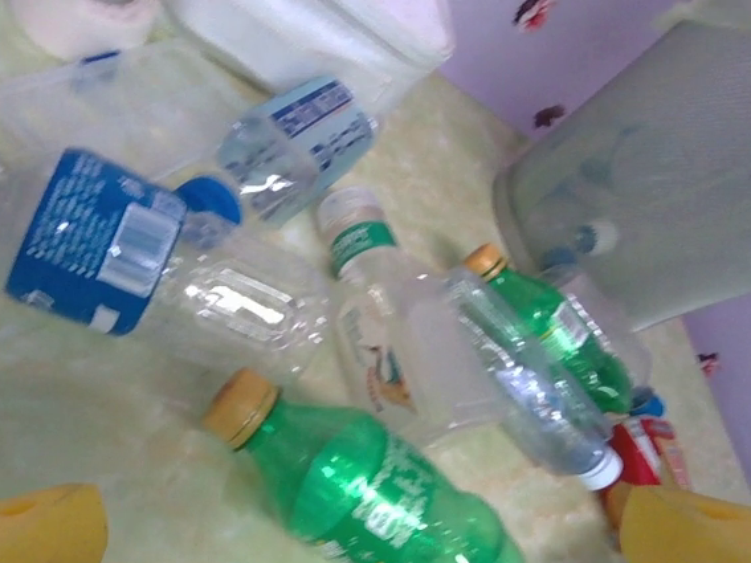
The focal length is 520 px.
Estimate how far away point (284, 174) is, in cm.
26.2
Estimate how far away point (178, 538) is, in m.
0.21
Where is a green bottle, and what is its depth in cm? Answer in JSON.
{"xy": [354, 490], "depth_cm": 20.0}
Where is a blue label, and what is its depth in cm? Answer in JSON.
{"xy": [105, 228], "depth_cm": 17.9}
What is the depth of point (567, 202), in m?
0.44
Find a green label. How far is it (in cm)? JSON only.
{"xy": [360, 237], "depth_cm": 30.4}
